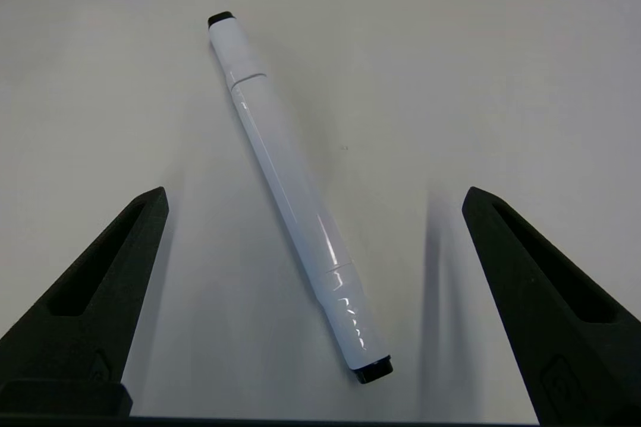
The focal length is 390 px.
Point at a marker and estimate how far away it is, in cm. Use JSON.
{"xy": [295, 195], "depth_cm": 14.3}
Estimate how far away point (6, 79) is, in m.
0.172
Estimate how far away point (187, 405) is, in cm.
13.3
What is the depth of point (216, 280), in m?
0.148
